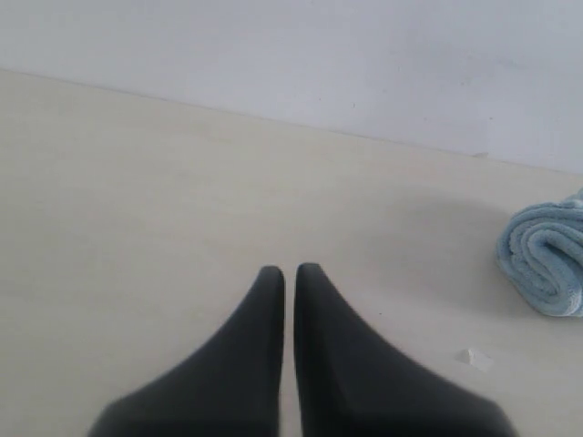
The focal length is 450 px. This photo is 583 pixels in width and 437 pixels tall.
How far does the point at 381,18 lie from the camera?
56.1cm

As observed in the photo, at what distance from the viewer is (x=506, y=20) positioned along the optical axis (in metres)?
0.553

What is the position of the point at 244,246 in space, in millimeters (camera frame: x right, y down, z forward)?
(-41, 43, 406)

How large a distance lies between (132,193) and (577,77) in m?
0.569

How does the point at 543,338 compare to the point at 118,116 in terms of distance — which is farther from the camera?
the point at 118,116

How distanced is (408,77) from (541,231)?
0.294m

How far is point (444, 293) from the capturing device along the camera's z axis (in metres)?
0.402

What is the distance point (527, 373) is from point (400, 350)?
0.329 feet

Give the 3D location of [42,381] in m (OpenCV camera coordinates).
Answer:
(-0.147, 0.109, 0.270)

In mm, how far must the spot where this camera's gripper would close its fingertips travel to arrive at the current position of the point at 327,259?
294

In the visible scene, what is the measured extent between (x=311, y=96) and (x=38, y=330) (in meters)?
0.444

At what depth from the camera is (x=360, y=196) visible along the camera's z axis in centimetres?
51.6

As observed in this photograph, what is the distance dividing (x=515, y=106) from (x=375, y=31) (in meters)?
0.221

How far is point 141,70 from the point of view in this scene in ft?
2.031

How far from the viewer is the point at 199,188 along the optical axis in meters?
0.472

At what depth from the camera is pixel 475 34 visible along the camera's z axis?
56.5cm

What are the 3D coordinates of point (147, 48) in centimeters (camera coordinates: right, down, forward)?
(-19.0, -20.0, 60.1)

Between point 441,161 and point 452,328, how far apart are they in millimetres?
322

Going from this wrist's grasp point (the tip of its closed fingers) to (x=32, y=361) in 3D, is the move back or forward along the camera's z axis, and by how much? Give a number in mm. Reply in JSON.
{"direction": "forward", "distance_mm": 159}

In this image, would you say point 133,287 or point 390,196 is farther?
point 390,196

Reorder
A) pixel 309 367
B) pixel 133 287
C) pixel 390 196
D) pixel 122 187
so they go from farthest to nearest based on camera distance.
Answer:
pixel 390 196
pixel 122 187
pixel 133 287
pixel 309 367

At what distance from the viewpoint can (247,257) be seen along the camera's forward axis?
0.395 m

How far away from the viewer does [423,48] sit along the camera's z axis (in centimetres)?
57.9

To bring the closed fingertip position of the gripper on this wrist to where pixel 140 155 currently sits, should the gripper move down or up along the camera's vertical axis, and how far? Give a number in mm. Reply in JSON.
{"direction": "up", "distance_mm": 80}

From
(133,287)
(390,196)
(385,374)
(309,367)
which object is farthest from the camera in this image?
(390,196)

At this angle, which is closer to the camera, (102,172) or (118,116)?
(102,172)

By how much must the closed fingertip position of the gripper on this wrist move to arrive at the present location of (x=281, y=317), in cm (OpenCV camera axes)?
(-0.3, -0.9, -3.3)
